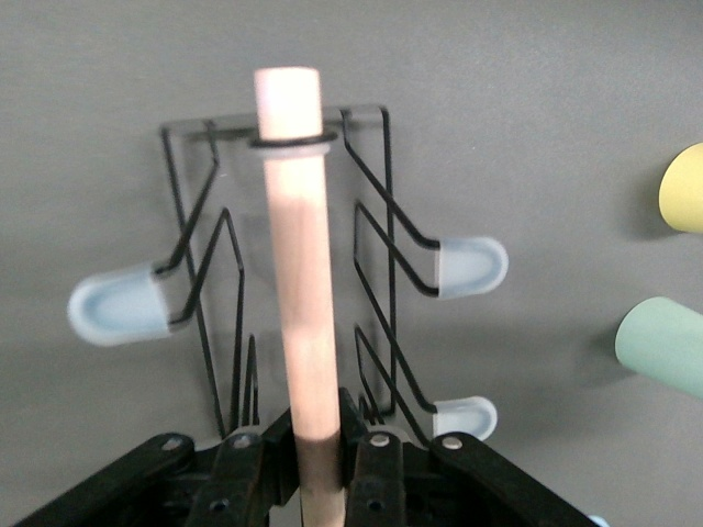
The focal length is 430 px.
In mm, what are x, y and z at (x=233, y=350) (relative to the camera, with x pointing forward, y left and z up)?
(310, 89, -60)

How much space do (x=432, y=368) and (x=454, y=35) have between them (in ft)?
0.831

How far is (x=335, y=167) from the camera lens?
0.967 ft

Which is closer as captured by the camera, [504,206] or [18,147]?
[18,147]

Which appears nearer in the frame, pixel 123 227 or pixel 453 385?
pixel 123 227

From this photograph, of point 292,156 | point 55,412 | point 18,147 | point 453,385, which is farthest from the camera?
point 453,385

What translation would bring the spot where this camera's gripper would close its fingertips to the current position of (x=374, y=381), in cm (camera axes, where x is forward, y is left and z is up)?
(18.0, -2.6, -2.9)

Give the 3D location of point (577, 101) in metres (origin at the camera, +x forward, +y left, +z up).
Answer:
(0.327, -0.172, 0.129)

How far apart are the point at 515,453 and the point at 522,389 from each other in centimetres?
7.0

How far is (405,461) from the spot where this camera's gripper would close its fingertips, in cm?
6.0

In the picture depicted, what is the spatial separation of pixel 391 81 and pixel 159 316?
0.230 meters

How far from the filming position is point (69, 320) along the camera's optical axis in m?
0.279

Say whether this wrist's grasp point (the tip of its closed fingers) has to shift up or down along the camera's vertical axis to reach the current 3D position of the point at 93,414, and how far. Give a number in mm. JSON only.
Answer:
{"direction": "down", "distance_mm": 41}

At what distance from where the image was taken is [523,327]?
0.369m

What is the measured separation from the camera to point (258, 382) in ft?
1.057

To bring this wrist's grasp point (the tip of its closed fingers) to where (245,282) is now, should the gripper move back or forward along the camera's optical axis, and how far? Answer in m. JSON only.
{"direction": "forward", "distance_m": 0.136}

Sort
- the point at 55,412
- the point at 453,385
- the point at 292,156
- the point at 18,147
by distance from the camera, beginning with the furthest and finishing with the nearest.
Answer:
the point at 453,385 > the point at 55,412 > the point at 18,147 > the point at 292,156

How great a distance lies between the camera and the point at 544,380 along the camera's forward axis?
39.1 cm

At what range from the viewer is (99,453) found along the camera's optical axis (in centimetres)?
30.7

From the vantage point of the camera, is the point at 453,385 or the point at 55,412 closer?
the point at 55,412

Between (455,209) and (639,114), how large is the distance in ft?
0.575

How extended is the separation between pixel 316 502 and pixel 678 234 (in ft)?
1.354

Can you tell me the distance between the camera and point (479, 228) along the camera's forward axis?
1.097ft

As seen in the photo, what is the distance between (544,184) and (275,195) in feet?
0.968

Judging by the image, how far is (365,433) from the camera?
0.122m

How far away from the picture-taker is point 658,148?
356 millimetres

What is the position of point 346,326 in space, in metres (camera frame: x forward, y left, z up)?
(0.327, 0.006, -0.045)
